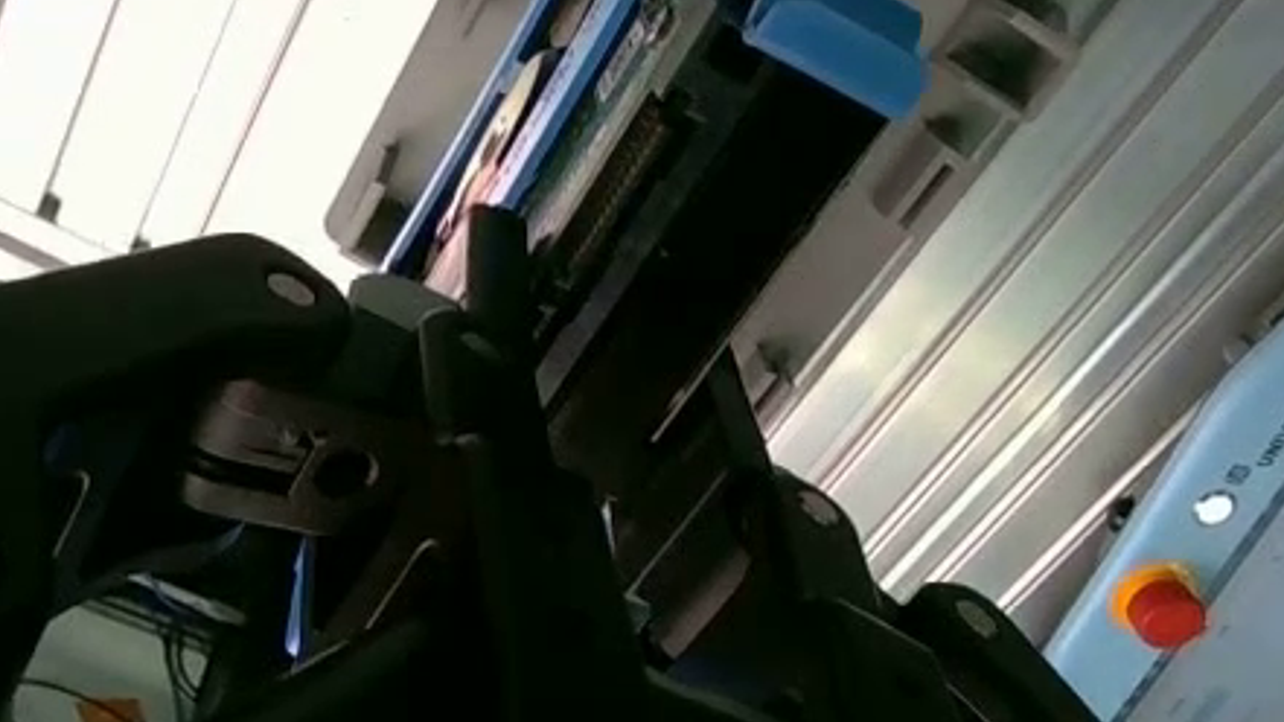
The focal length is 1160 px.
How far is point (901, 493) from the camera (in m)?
0.531
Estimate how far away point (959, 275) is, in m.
0.477
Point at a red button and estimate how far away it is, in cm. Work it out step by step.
Pixel: (1163, 609)
Edge pixels: (1140, 588), (1192, 640)
Apparent size = sqrt((1192 - 1140)^2 + (640 - 588)^2) = 74 px
Actual size: about 3.1 cm
Depth = focal length * actual size / apparent size = 1160 * 3.1 / 74 = 48.6 cm
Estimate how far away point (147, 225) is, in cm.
47.8
